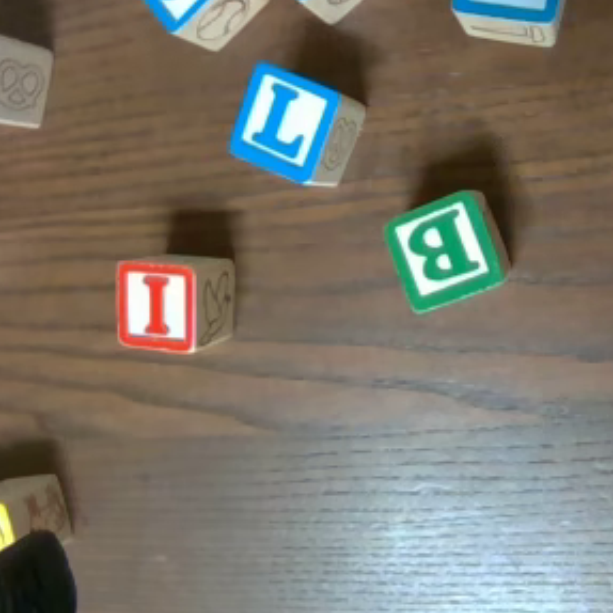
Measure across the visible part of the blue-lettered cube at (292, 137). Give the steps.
Physical span: about 2.9 cm
Edges: (279, 173), (314, 83)
Apparent span = sqrt((314 - 279)^2 + (173 - 83)^2) = 97 px
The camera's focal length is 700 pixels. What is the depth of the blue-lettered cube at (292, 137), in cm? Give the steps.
Depth = focal length * physical span / apparent span = 700 * 2.9 / 97 = 20.9 cm
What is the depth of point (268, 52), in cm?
24.3
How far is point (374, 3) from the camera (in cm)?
23.2
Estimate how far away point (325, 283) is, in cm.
25.2
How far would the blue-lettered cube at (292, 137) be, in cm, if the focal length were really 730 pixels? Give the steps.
Depth = focal length * physical span / apparent span = 730 * 2.9 / 97 = 21.8 cm
